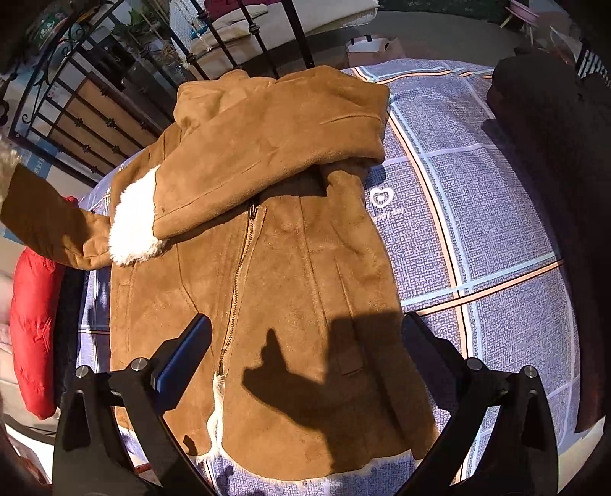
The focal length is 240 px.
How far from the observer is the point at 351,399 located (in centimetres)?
15.9

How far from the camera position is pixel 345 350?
17.4 centimetres

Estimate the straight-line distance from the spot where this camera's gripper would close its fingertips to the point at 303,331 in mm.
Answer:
65

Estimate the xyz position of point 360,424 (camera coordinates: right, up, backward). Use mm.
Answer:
(46, -144, -148)

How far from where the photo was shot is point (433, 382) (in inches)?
2.71

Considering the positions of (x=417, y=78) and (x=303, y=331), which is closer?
(x=303, y=331)

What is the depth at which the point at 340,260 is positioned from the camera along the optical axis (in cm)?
20.0

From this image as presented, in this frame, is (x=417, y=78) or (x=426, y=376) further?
(x=417, y=78)

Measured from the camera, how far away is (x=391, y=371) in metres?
0.156

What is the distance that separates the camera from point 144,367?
0.061m

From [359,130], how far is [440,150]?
0.117 meters

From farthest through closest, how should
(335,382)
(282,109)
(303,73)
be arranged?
1. (303,73)
2. (282,109)
3. (335,382)

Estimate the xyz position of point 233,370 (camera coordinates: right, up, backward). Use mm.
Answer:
(-62, -108, -182)

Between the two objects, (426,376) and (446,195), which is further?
(446,195)

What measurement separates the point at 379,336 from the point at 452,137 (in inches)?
9.82

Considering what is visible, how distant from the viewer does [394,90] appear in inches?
10.21

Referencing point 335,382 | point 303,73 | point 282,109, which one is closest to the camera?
point 335,382

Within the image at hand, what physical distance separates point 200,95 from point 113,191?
22.3 cm

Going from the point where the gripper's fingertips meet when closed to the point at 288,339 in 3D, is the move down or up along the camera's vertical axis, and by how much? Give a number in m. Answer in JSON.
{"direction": "down", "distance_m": 0.039}

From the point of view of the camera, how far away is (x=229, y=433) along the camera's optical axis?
0.165m

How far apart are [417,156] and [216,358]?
0.307m

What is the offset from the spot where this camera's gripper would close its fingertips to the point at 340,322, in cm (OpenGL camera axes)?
(2.8, -2.4, -5.3)

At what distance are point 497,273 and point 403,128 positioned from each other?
0.201 m

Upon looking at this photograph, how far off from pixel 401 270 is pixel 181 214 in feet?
0.789

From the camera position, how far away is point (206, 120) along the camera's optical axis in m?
0.260

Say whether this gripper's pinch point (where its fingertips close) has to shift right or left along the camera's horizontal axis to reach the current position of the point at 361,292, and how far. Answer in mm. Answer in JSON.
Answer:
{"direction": "right", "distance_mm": 45}

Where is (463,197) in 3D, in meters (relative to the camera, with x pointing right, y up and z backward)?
(0.170, 0.054, -0.206)
